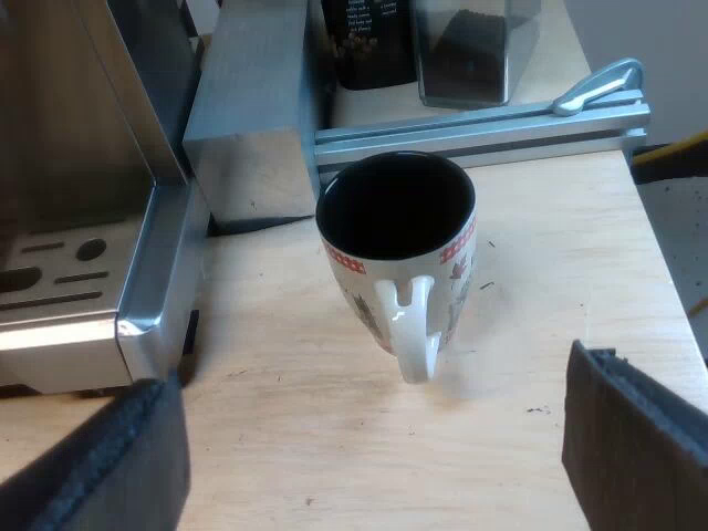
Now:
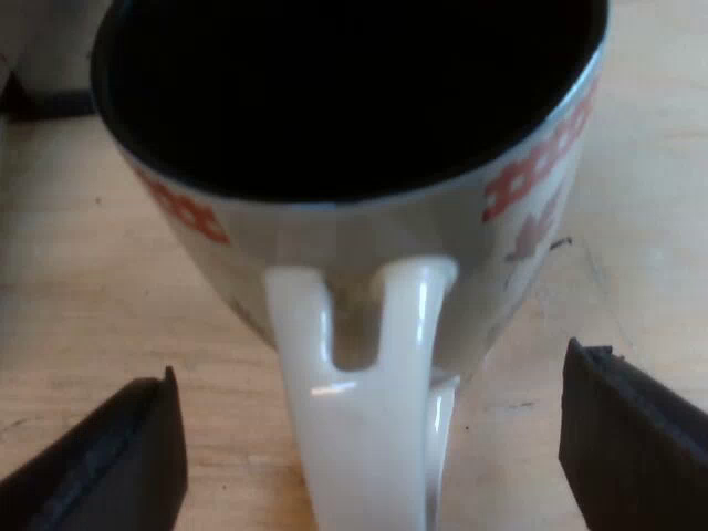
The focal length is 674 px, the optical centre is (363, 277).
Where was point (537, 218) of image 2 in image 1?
[459, 264]
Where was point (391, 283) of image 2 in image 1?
[414, 283]
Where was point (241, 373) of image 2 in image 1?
[344, 346]
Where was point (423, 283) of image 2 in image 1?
[423, 283]
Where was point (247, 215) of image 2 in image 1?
[373, 264]
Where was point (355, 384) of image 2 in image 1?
[405, 311]
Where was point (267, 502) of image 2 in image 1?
[362, 395]
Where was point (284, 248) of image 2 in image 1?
[383, 273]
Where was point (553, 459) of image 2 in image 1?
[483, 371]
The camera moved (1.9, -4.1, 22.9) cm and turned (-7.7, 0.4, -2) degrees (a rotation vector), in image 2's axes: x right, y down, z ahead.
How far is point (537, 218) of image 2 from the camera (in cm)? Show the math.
Match in image 1: (459, 264)
Lens distortion: small
Without the rotation = (459, 264) rotated by (7.7, -0.4, 2) degrees = (457, 176)
Parallax in x = 457 - 537 = -80 px
Pixels from centre = 457 - 363 = 94 px
Depth = (focal length * move right - pixels from centre * move ahead) / parallax = (674 * 1.9 - 94 * 22.9) / (-80) = (1280.6 - 2152.6) / (-80) = -872 / (-80) = 10.9 cm
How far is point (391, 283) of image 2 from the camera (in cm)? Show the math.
Match in image 1: (414, 283)
Lens distortion: small
Without the rotation = (414, 283) rotated by (7.7, -0.4, 2) degrees = (411, 194)
Parallax in y = 194 - 283 = -89 px
Pixels from centre = 194 - 277 = -83 px
Depth = (focal length * move down - pixels from centre * move ahead) / parallax = (674 * (-4.1) - (-83) * 22.9) / (-89) = (-2763.4 - (-1900.7)) / (-89) = -862.7 / (-89) = 9.7 cm
